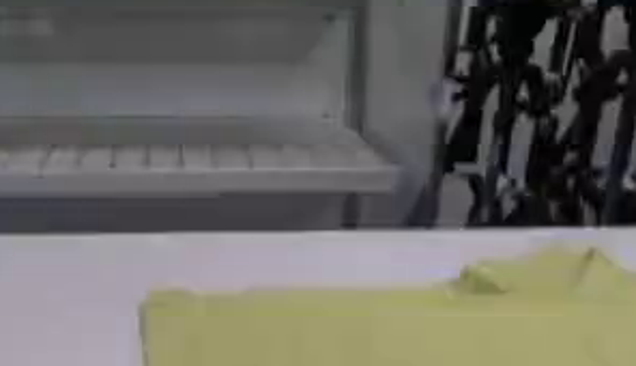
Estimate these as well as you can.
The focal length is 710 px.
From this vantage point, how far off is the surface at (127, 306)?
[A] 0.81m [B] 0.35m [C] 0.53m [D] 0.23m
[C] 0.53m
So how far away from us is the surface at (198, 48) in this picture?
[A] 1.45m [B] 0.85m [C] 2.46m
[A] 1.45m
Give the range difference of the surface at (381, 59) relative to the surface at (172, 257).
[A] 0.42m [B] 1.19m [C] 0.71m [D] 0.25m
[C] 0.71m
distance from camera to the surface at (484, 65)?
[A] 1.42m [B] 2.28m
[A] 1.42m
What distance separates the surface at (561, 82) from the camera?
[A] 1.25m [B] 0.63m
[A] 1.25m
Estimate the distance between the camera and the surface at (553, 119).
[A] 0.64m [B] 2.52m [C] 1.27m
[C] 1.27m
Between the surface at (127, 306) and the surface at (484, 65), how far is it?
[A] 1.05m [B] 0.74m [C] 0.52m [D] 0.37m
[A] 1.05m
Between the surface at (553, 119) and the surface at (198, 48), how far is it?
[A] 0.37m [B] 0.68m
[B] 0.68m
